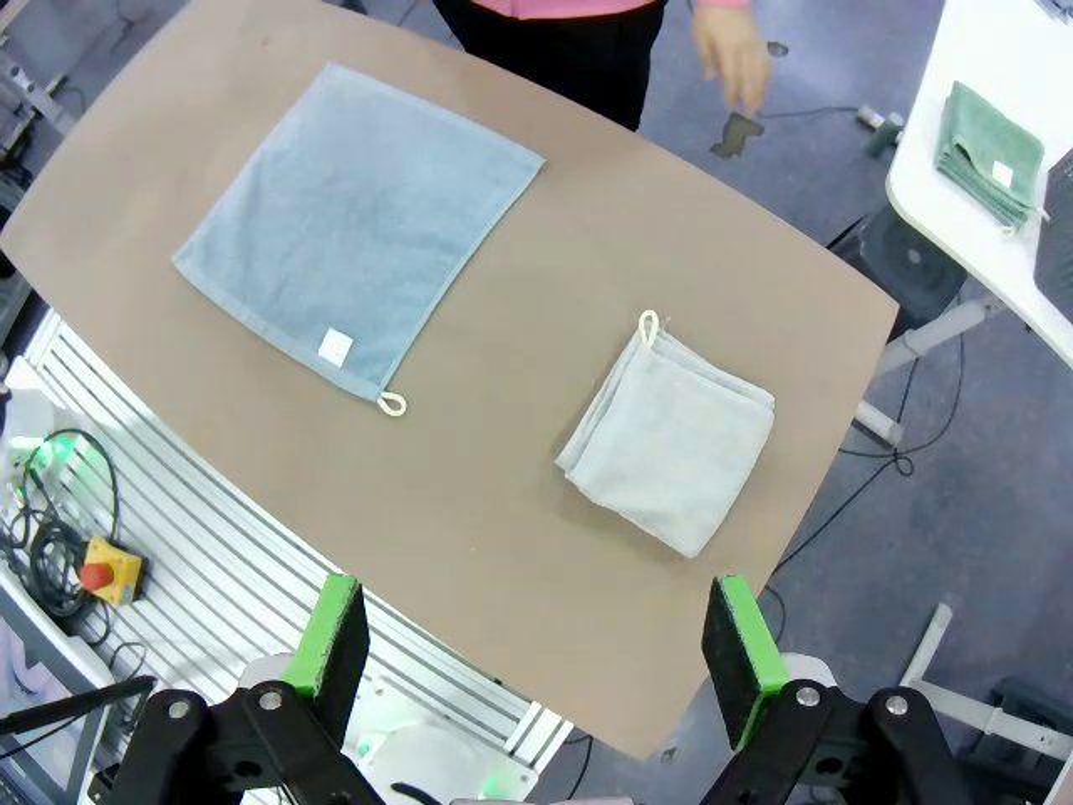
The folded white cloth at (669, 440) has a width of 17 centimetres.
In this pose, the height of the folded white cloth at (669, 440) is 5 centimetres.
